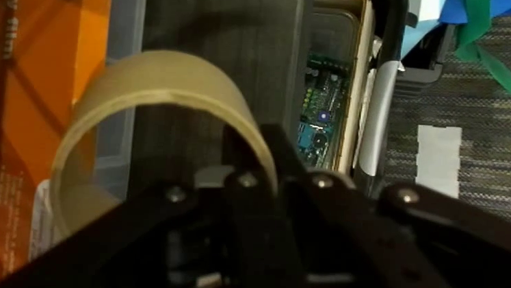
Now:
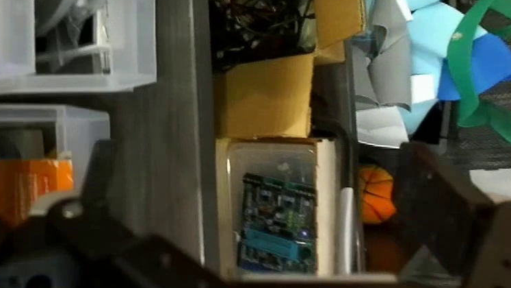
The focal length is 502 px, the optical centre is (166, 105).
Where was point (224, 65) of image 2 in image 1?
out of view
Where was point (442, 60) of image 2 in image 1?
out of view
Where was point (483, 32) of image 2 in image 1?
out of view
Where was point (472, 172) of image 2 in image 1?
[420, 127]
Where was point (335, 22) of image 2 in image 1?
out of view
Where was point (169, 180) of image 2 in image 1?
out of view
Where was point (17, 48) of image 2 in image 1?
out of view
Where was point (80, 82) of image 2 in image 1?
out of view
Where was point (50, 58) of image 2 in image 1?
out of view
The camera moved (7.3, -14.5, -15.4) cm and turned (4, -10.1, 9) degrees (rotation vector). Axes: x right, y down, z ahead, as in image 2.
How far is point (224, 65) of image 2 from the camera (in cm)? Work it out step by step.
In image 1: out of view, so can't triangulate
Depth by eye ≈ 68.8 cm
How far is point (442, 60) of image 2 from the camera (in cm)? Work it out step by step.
In image 1: out of view, so can't triangulate
Depth by eye ≈ 85.4 cm
